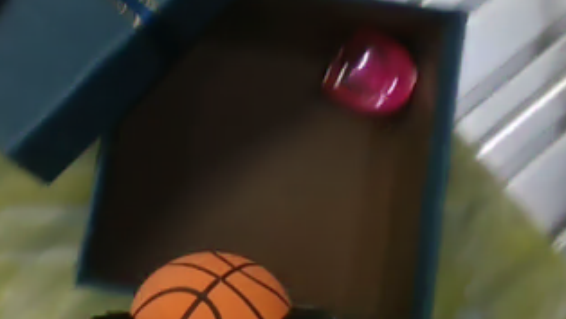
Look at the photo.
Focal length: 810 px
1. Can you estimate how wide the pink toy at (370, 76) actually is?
1.6in
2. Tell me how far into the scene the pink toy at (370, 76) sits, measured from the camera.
15.4in
